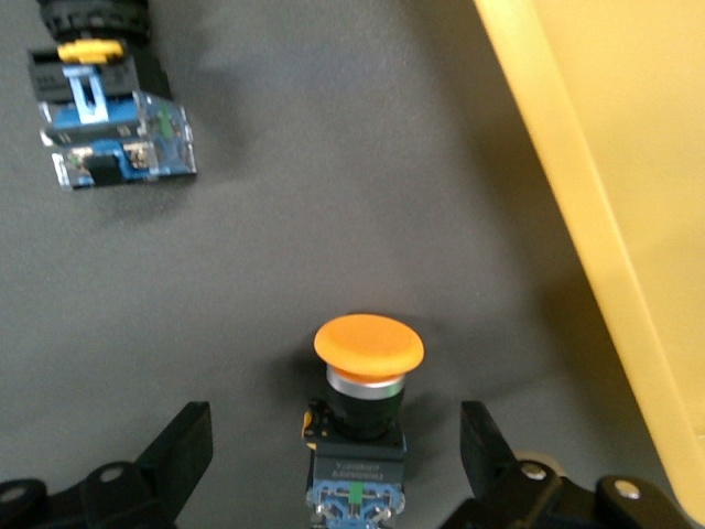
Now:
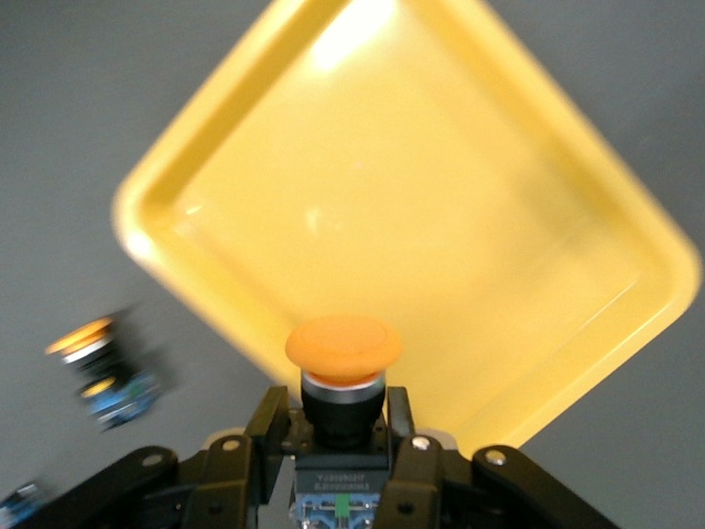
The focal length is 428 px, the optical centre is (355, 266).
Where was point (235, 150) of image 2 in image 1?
out of view
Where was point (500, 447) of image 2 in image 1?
on the gripper
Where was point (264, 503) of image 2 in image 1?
on the gripper
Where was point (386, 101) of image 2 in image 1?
out of view
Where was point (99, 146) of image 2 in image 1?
out of view
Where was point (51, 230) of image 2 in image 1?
out of view
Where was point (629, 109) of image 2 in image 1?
out of view
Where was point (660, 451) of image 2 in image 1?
out of view
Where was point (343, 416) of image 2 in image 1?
moved
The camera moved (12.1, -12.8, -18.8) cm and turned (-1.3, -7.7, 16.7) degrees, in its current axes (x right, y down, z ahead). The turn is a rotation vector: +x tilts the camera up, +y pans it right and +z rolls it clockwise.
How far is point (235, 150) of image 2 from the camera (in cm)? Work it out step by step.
Same point in image 1: out of view, so can't triangulate
Depth by eye ≈ 29.7 cm
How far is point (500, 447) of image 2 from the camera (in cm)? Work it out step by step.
Same point in image 1: it moves with the camera, so can't triangulate
Depth by eye ≈ 11.1 cm
